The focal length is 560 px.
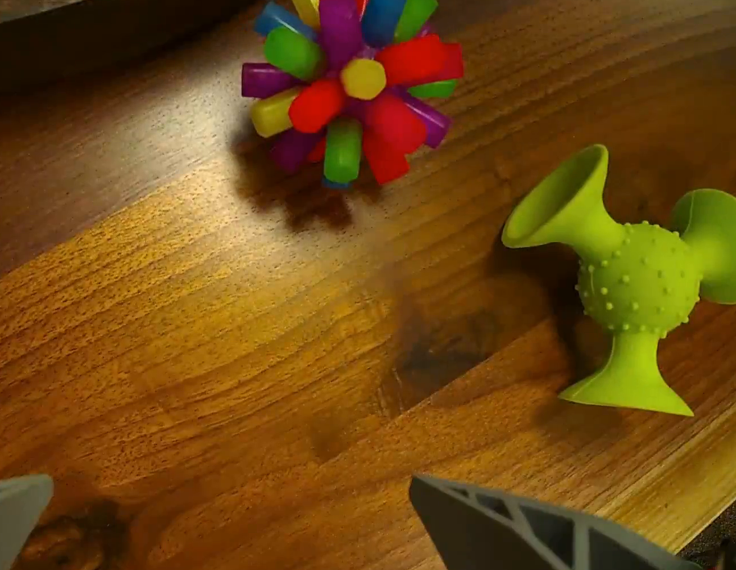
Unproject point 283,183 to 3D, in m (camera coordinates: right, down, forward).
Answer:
(-0.032, -0.041, 0.223)

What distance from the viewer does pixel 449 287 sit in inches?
9.44

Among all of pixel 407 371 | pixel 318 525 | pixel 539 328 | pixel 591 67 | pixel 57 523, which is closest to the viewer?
pixel 57 523

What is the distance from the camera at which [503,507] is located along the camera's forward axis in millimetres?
91

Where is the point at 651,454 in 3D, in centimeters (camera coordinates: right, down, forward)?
(13.2, 7.6, 26.3)

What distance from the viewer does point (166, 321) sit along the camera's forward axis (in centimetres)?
20.0

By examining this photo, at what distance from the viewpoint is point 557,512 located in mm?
87

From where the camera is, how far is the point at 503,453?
9.38 inches

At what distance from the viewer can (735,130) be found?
309 millimetres

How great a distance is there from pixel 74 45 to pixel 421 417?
194 millimetres

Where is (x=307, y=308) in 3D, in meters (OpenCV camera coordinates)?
(-0.022, 0.009, 0.219)

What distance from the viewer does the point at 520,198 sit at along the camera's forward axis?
256mm

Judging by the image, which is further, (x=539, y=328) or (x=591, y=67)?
(x=591, y=67)

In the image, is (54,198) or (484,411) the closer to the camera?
(54,198)

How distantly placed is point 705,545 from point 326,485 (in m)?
1.326

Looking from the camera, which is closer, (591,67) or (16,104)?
(16,104)

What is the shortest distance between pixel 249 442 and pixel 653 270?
0.165m

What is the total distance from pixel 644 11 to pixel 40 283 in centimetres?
32.1

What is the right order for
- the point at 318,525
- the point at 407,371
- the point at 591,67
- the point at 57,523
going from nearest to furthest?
the point at 57,523 < the point at 318,525 < the point at 407,371 < the point at 591,67

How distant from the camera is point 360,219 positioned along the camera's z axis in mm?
231

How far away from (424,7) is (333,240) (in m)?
0.089

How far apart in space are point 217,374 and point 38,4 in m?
0.142

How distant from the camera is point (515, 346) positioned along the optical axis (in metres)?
0.246
